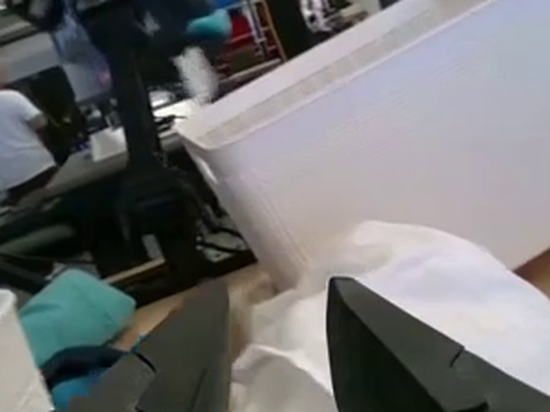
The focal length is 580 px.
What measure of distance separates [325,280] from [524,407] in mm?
271

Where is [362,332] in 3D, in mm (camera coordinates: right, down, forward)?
(12, 18, 84)

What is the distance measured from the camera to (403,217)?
45.8cm

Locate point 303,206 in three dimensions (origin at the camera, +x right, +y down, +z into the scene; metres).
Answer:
(0.020, 0.001, 0.433)

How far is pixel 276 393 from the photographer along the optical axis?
0.256 meters

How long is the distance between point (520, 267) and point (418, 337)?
1.648 ft

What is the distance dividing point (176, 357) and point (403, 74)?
0.380 metres

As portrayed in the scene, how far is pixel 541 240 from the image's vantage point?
0.508m

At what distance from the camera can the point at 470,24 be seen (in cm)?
42.4

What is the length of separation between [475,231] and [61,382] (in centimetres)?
35.2

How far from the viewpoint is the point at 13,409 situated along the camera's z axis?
0.187 meters

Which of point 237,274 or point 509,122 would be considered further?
point 237,274

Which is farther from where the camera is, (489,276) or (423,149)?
(423,149)

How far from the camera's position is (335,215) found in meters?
0.441

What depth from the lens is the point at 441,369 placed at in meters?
0.071

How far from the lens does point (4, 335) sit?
19.0 cm

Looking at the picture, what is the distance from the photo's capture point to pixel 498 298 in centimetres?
27.4

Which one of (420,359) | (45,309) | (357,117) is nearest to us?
(420,359)

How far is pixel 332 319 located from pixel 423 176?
369 mm

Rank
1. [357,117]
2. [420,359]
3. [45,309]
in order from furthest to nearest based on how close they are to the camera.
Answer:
[45,309] → [357,117] → [420,359]

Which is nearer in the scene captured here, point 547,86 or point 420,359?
point 420,359

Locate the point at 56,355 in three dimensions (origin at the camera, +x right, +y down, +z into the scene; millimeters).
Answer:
(-183, 125, 468)

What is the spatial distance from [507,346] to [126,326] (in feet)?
1.755
